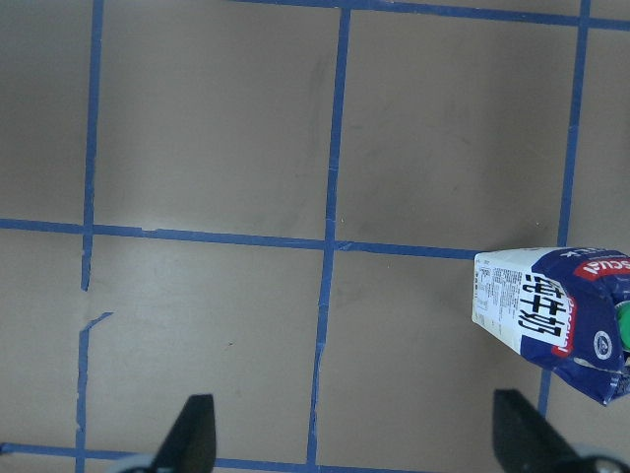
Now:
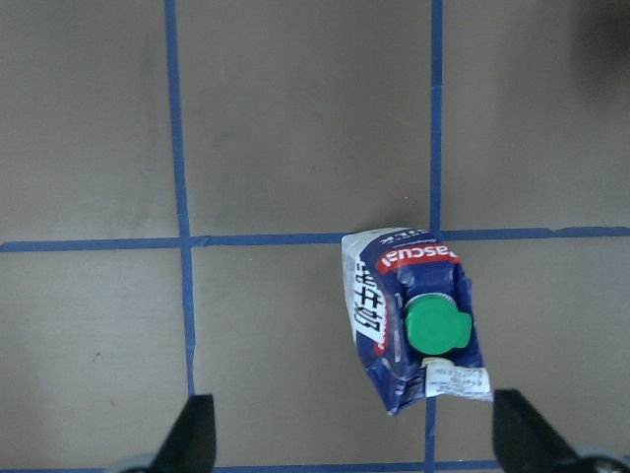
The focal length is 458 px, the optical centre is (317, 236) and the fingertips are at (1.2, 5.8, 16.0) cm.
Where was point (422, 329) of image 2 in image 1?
[628, 332]
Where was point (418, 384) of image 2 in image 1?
[626, 380]
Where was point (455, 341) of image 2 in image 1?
out of view
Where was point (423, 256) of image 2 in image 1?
[623, 268]
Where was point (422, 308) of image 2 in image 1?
out of view
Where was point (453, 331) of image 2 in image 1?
out of view
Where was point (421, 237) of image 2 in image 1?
[611, 253]
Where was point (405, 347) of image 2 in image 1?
[619, 346]
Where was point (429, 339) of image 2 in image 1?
out of view
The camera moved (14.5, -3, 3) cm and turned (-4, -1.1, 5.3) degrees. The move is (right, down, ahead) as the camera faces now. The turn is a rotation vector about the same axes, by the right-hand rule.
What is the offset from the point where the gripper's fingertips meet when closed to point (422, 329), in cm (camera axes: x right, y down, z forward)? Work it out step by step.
Match in image 1: (628, 332)
Lens distortion: small
Without the rotation = (628, 332) rotated by (4, 1.1, -5.3) degrees = (644, 271)
Parallax in x = 644 - 422 = 222 px
Pixels from centre = 644 - 317 = 327 px
Depth = (focal length * move right - pixels from centre * move ahead) / parallax = (458 * 14.5 - 327 * 3) / 222 = (6641 - 981) / 222 = 5660 / 222 = 25.5 cm
Right of the camera = (x - centre x) * depth / focal length = (422 - 317) * 25.5 / 458 = 5.8 cm
Down from the camera = (y - centre y) * depth / focal length = (329 - 236) * 25.5 / 458 = 5.2 cm
From the fingertips = (right, down, depth) - fingertips = (5.8, 5.2, 25.5) - (1.2, 5.8, 16.0) = (4.6, -0.6, 9.5) cm
Between the fingers? no
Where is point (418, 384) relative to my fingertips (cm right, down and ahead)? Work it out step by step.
Match in image 1: (626, 380)
Lens distortion: small
Without the rotation = (626, 380) rotated by (4, 1.1, -5.3) degrees = (644, 318)
Parallax in x = 644 - 418 = 226 px
Pixels from centre = 644 - 317 = 327 px
Depth = (focal length * move right - pixels from centre * move ahead) / parallax = (458 * 14.5 - 327 * 3) / 226 = (6641 - 981) / 226 = 5660 / 226 = 25.0 cm
Right of the camera = (x - centre x) * depth / focal length = (418 - 317) * 25.0 / 458 = 5.5 cm
Down from the camera = (y - centre y) * depth / focal length = (384 - 236) * 25.0 / 458 = 8.1 cm
From the fingertips = (right, down, depth) - fingertips = (5.5, 8.1, 25.0) - (1.2, 5.8, 16.0) = (4.3, 2.3, 9.0) cm
Between the fingers? no
